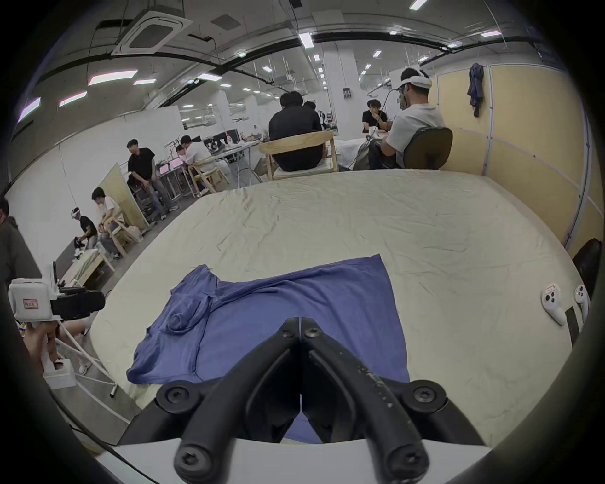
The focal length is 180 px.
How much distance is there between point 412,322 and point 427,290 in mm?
82

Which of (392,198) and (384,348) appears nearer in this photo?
(384,348)

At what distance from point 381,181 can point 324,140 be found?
53.1 centimetres

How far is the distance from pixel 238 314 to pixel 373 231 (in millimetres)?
405

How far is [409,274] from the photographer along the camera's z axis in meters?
0.34

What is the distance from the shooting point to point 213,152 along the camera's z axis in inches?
57.31

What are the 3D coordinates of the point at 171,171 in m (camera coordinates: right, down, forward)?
(-2.639, -1.436, 2.786)

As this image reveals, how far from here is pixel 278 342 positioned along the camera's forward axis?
7.9cm

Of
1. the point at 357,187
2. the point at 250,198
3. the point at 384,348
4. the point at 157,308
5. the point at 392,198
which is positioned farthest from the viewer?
the point at 250,198

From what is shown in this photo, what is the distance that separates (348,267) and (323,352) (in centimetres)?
32.6

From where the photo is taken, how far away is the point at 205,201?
3.395 ft

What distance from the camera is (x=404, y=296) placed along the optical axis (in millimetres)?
303

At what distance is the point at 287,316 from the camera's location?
1.074ft

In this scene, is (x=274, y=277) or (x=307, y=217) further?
(x=307, y=217)

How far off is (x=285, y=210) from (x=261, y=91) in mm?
8052

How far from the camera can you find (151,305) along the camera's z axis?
403 mm

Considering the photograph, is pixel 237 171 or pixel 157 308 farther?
pixel 237 171

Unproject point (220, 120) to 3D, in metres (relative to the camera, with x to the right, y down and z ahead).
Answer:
(-3.545, -5.258, 5.982)

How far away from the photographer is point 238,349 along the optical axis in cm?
28.5

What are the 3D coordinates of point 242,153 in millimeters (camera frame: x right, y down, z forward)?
(-2479, -3681, 6528)

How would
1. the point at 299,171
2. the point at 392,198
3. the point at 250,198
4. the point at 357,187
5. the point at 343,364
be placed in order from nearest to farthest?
1. the point at 343,364
2. the point at 392,198
3. the point at 357,187
4. the point at 250,198
5. the point at 299,171

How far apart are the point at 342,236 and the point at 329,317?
24.5 centimetres

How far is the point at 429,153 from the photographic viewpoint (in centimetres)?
89.9
